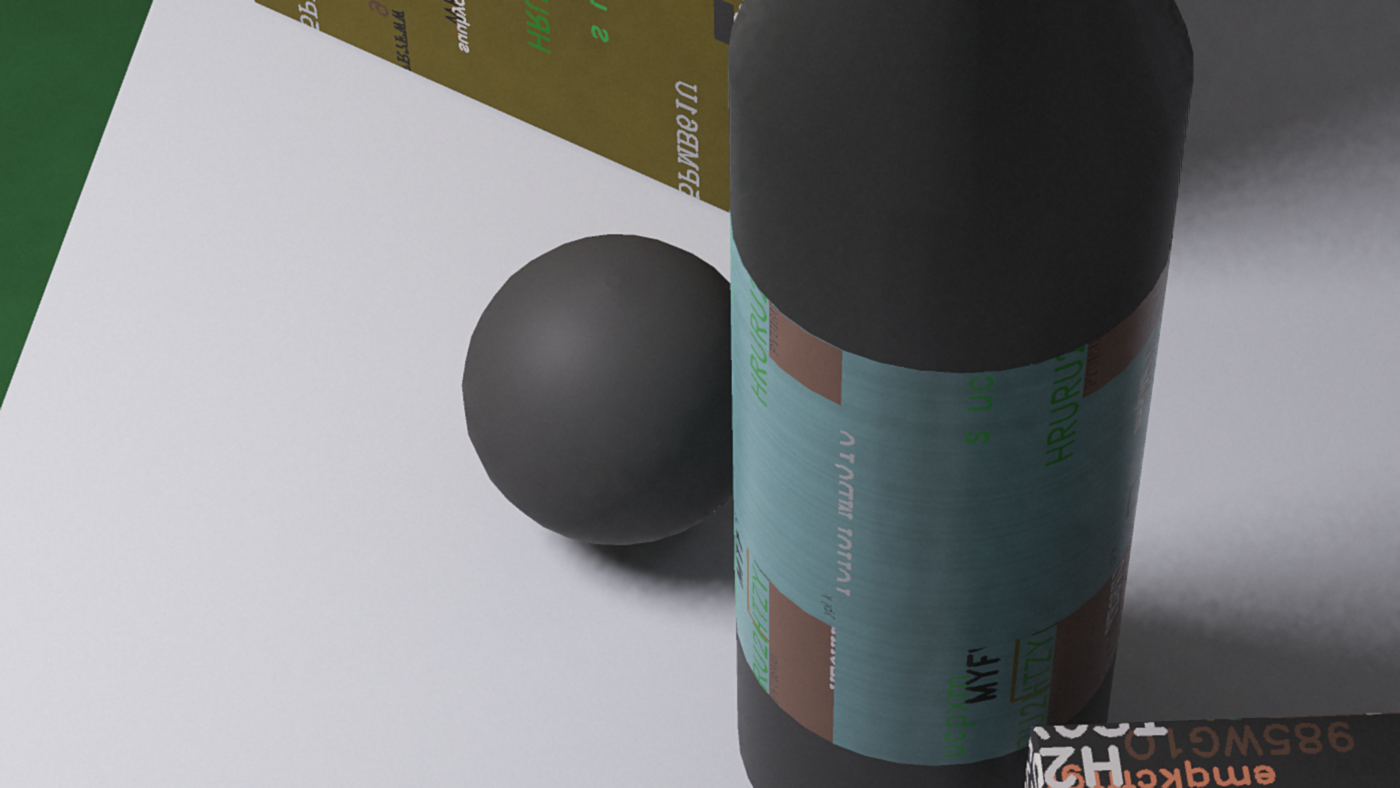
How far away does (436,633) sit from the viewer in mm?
662

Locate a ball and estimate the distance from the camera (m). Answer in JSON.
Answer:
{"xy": [606, 389], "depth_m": 0.630}

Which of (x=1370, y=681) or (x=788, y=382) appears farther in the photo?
(x=1370, y=681)

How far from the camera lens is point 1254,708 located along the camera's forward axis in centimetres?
64.5

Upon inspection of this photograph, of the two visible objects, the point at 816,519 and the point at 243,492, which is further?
the point at 243,492

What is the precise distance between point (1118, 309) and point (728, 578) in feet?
0.592

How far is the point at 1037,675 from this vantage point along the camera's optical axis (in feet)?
1.883

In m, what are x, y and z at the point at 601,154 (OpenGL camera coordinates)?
(-0.024, 0.059, -0.759)

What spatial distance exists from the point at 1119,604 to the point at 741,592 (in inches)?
2.85

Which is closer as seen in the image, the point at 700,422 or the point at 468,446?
the point at 700,422

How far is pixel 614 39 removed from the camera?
72.7 cm

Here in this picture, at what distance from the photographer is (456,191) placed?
75.3 cm

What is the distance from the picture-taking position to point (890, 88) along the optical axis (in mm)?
474

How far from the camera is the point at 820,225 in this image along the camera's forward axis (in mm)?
493

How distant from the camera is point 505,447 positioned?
642mm

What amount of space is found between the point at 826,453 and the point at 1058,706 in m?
0.087

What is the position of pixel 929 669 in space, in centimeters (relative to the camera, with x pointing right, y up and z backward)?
(4.2, -5.0, -56.5)

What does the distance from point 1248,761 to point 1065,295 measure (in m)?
0.099
